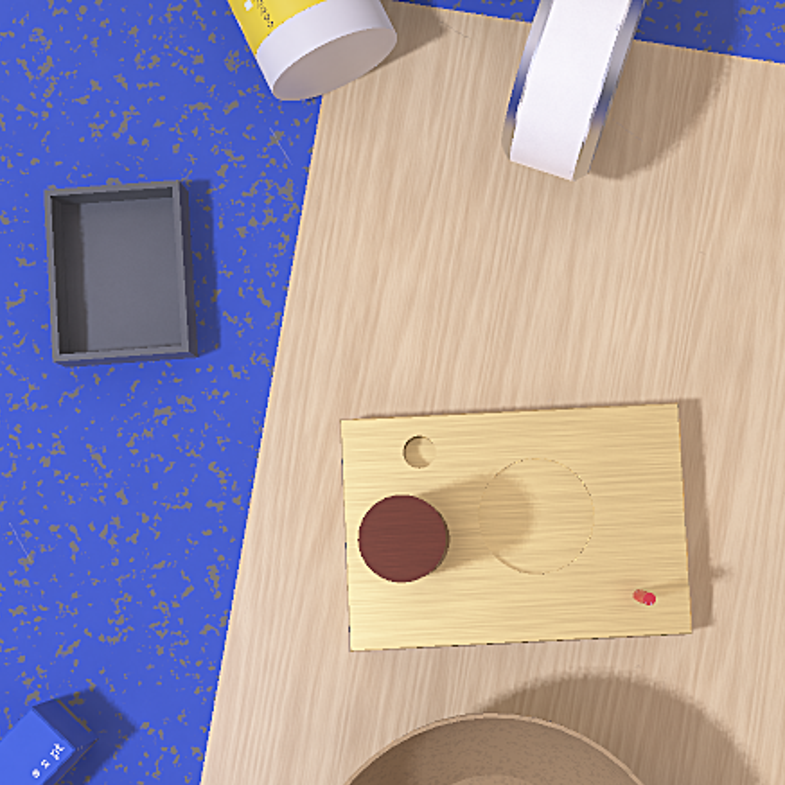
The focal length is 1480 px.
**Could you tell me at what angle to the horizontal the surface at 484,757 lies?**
Approximately 52°

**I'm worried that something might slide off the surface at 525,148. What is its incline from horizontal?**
Approximately 76°

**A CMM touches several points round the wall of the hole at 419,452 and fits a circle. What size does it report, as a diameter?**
Approximately 1.3 cm

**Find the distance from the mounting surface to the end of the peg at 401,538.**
Approximately 5.4 cm

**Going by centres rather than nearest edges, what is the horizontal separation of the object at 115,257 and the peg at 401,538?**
Approximately 15.7 cm

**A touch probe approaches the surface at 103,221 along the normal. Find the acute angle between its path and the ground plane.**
Approximately 90°

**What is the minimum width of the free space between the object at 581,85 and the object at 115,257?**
Approximately 12.9 cm

